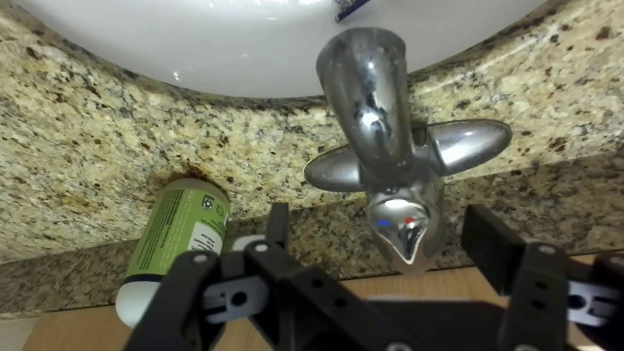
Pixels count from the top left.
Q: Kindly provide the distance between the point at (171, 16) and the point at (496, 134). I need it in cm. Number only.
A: 22.3
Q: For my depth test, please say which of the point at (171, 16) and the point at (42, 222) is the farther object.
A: point at (42, 222)
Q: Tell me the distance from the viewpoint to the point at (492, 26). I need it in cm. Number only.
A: 20.8
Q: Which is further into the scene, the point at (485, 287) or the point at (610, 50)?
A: point at (485, 287)
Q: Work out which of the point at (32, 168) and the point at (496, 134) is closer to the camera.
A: point at (496, 134)
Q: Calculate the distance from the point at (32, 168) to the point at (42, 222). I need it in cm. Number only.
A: 10.6
